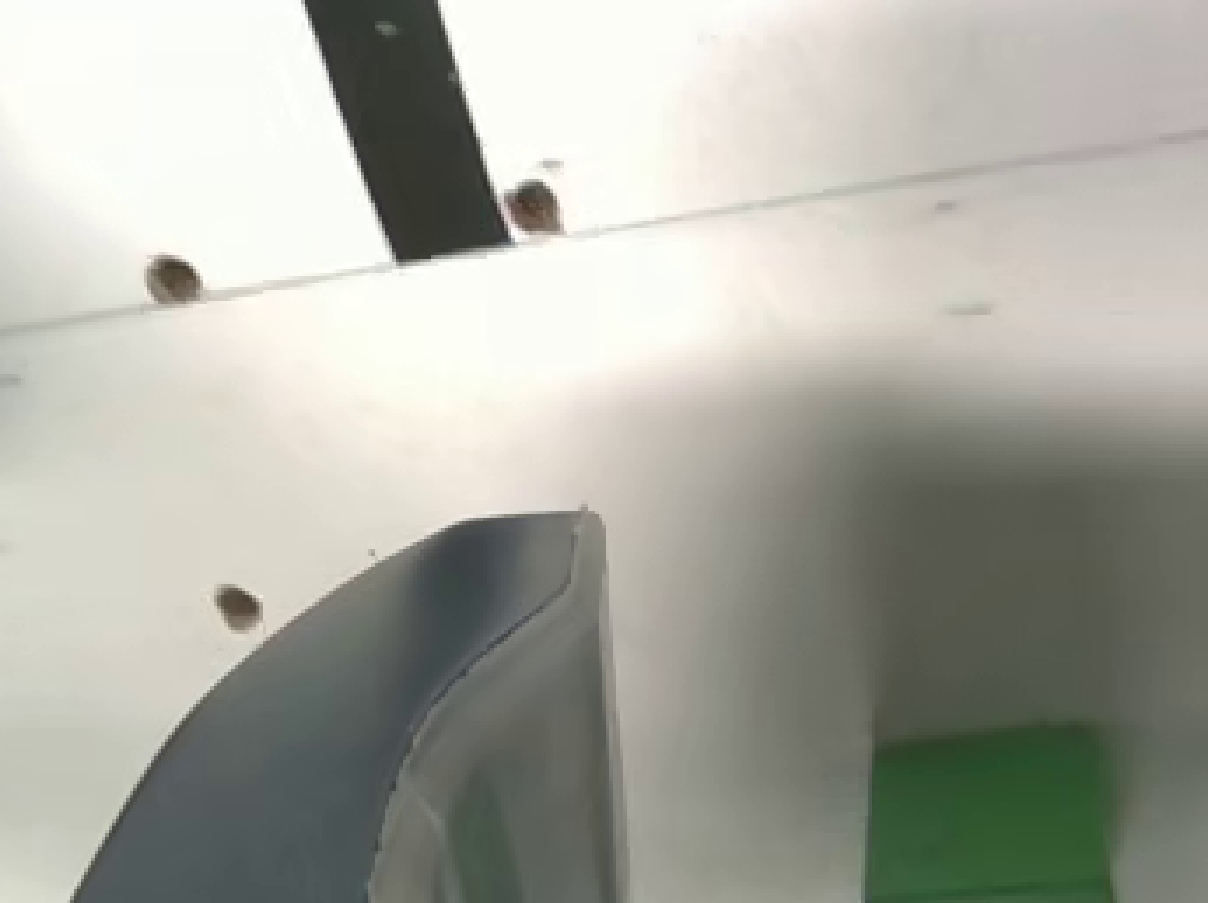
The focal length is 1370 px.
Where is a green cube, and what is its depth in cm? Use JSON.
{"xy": [996, 880], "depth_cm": 22.3}
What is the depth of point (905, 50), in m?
0.185
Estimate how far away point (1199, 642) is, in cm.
23.1
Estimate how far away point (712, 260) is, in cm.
20.8
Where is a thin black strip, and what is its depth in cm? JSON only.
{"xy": [372, 26], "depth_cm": 19.7}
